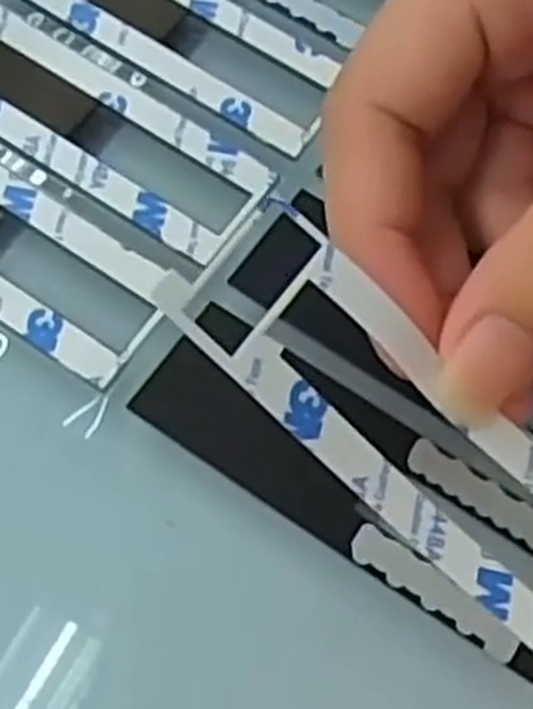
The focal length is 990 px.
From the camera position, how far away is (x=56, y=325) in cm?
19.1

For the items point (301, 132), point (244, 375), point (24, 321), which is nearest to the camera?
point (244, 375)

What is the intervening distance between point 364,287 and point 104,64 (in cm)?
9.8

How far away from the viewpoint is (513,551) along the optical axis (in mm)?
181

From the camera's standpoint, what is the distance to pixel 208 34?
0.740 feet

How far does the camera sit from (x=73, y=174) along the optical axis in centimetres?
20.5

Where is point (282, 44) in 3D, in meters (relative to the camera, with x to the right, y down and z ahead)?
(0.004, -0.070, 0.223)

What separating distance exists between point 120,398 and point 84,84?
7.4cm

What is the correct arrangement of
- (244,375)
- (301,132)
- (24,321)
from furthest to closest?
(301,132) → (24,321) → (244,375)

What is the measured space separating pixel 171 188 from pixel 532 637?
11.2cm

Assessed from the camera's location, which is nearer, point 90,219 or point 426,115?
point 426,115

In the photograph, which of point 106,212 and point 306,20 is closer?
point 106,212

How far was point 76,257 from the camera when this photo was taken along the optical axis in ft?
0.649

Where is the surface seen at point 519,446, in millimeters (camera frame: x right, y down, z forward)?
(42, 15, 166)

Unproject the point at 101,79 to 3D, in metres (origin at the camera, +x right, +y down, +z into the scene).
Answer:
(-0.036, -0.060, 0.215)

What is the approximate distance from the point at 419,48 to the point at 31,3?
4.21 inches

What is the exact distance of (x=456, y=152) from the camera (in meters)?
0.178

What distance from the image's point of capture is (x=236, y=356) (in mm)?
149

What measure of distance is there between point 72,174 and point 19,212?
0.014m

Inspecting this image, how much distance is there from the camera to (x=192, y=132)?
0.693 ft

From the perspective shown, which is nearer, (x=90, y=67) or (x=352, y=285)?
(x=352, y=285)

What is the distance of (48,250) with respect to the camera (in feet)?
0.649
